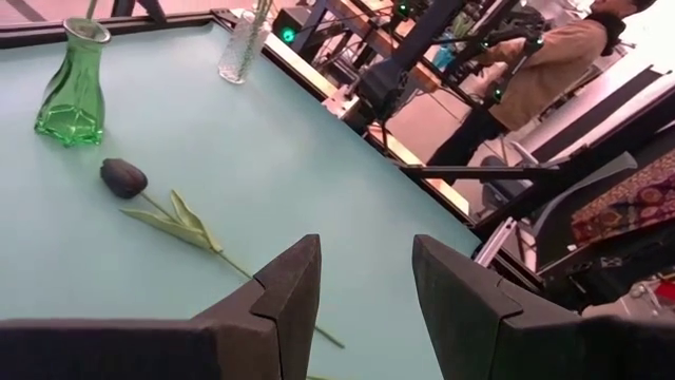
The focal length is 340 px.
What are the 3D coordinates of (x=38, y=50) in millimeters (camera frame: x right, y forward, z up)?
(-371, 417, 176)

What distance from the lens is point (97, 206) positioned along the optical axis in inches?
13.51

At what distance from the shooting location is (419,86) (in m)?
1.700

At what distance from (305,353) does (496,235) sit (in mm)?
703

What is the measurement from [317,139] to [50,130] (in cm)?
39.9

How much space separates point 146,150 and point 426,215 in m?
0.515

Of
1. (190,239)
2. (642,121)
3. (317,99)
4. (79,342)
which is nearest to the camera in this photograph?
(79,342)

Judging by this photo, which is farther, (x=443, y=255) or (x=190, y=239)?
(x=190, y=239)

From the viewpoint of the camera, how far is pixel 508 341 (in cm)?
5.7

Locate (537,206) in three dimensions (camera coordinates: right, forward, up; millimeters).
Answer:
(394, 676, -27)

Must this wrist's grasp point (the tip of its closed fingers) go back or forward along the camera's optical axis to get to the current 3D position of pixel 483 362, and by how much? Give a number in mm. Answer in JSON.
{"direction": "back", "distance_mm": 44}

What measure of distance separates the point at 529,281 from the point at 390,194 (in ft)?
1.353

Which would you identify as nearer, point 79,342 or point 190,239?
point 79,342

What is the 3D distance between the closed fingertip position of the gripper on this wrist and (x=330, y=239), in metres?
0.400

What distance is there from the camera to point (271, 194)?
494 millimetres

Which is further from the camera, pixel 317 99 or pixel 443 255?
pixel 317 99

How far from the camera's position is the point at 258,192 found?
1.587 ft

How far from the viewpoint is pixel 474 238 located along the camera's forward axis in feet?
2.435

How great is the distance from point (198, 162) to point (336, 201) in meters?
0.223

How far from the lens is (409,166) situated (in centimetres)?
73.9

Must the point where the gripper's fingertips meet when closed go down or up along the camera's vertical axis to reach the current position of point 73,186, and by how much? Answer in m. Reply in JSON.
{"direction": "up", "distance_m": 0.026}

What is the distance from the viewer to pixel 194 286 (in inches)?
13.78

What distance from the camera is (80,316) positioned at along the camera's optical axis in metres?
0.280

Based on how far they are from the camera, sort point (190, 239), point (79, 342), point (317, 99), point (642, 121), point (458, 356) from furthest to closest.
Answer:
point (317, 99)
point (642, 121)
point (190, 239)
point (458, 356)
point (79, 342)

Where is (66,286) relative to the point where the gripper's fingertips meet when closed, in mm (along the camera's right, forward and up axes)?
(-242, 178, -61)

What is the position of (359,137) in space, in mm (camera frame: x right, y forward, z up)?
(43, 746, 120)

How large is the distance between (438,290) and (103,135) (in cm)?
44.5
